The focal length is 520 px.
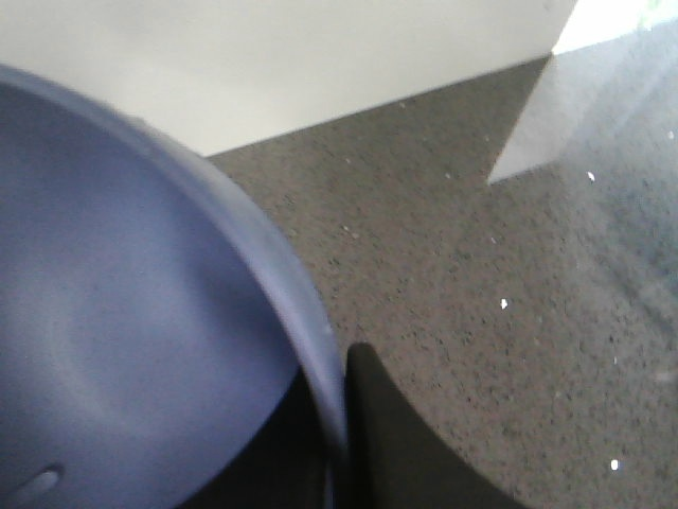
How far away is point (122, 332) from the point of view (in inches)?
6.23

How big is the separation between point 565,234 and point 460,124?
0.14 metres

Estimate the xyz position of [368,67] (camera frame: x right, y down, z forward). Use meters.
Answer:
(0.023, -0.160, 0.473)

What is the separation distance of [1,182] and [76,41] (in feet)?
0.81

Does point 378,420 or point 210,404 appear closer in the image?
point 378,420

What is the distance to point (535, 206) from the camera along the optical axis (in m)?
0.45

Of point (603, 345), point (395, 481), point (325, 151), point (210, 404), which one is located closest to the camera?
point (395, 481)

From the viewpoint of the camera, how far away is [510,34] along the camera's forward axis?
509 millimetres

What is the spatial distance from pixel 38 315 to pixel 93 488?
5.3 cm

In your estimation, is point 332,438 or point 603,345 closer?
point 332,438

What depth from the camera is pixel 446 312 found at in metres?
0.41

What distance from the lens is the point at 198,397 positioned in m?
0.15

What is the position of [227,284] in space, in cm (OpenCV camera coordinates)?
(-3.4, 1.2, 15.0)

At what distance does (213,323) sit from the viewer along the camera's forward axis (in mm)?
152

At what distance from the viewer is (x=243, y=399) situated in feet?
0.47

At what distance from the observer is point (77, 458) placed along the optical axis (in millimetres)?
155

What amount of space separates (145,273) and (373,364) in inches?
3.34

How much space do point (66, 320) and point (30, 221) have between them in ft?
0.10

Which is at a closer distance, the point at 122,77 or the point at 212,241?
the point at 212,241

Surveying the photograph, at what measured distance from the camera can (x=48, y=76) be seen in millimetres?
358

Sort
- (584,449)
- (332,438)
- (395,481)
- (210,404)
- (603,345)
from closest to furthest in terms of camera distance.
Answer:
(395,481) → (332,438) → (210,404) → (584,449) → (603,345)

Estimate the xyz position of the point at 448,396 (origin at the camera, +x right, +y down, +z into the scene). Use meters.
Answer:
(0.077, 0.111, 0.380)

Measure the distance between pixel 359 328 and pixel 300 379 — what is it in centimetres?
31.1
